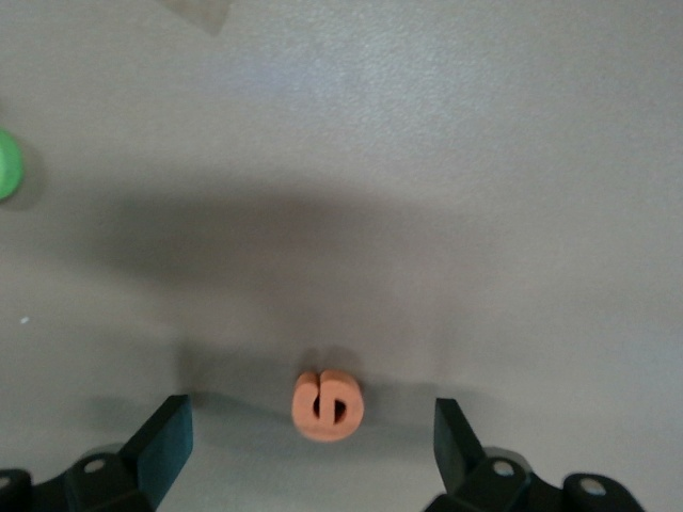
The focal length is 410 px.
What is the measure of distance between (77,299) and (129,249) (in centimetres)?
2.6

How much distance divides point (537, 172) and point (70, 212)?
0.507 feet

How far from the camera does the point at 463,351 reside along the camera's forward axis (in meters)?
0.15

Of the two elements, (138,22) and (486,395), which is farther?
(486,395)

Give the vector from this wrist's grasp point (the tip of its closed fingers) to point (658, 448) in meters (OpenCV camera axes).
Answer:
(0.142, 0.020, 0.007)

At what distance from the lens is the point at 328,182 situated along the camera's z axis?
135mm

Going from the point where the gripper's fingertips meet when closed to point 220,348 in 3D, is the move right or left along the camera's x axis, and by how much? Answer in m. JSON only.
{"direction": "left", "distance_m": 0.033}

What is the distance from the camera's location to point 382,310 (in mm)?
147

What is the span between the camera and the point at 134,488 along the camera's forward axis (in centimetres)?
10.0

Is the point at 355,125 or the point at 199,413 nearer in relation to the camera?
the point at 355,125

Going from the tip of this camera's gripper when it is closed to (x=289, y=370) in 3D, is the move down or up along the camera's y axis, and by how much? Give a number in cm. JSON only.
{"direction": "up", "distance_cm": 1.8}

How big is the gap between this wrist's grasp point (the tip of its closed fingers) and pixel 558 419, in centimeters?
9.7

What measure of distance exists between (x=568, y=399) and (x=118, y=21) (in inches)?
8.01

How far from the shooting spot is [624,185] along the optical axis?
143 millimetres

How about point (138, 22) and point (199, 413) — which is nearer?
point (138, 22)

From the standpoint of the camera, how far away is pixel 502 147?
13.7cm

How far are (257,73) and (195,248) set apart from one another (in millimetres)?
59

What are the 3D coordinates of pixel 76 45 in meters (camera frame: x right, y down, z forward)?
(-0.079, -0.063, 0.121)

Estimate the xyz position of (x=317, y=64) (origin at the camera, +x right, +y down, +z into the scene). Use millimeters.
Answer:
(-8, -60, 127)

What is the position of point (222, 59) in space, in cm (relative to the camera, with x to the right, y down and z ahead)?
(-3.7, -6.0, 12.4)

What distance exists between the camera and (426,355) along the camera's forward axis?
0.15 metres

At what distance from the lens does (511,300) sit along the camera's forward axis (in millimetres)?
150

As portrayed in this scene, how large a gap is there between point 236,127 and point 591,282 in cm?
13.6

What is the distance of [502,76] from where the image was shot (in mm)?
131

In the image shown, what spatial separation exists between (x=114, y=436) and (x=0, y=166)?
10.0 cm
